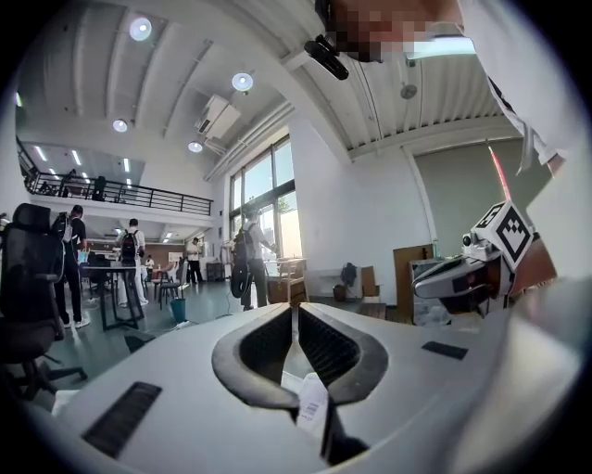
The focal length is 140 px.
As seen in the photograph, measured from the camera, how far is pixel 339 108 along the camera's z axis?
153.3 centimetres

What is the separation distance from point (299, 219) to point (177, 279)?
9.197ft

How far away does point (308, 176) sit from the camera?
3.065 meters

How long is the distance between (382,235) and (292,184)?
2598 mm

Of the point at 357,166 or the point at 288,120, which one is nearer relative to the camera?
the point at 357,166

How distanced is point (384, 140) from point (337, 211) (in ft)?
5.467

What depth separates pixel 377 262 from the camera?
2195 mm

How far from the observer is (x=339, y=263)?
8.400 ft

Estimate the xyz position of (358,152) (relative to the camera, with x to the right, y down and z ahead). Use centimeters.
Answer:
(121.4, -162.5, 232.7)

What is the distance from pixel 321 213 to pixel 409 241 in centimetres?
170.1

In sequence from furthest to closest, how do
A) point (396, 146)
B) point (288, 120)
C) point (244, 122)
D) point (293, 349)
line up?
point (244, 122)
point (288, 120)
point (396, 146)
point (293, 349)

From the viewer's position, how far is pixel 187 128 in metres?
3.965

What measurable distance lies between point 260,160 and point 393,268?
202.82 inches

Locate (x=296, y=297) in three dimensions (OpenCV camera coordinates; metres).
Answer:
(0.000, 1.125, 2.492)

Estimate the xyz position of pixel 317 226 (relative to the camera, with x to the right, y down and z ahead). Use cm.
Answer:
(44.1, -21.1, 286.9)

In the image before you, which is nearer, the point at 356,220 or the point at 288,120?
the point at 356,220

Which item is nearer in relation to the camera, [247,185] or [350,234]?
[350,234]

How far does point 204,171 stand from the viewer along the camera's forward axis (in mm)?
5720

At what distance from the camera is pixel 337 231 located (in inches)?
103.21

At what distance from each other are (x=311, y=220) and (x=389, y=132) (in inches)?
91.18

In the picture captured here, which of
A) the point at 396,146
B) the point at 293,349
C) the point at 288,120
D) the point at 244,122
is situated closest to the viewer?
the point at 293,349

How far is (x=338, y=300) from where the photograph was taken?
7.196 ft

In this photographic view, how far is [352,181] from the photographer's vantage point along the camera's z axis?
2.489 metres
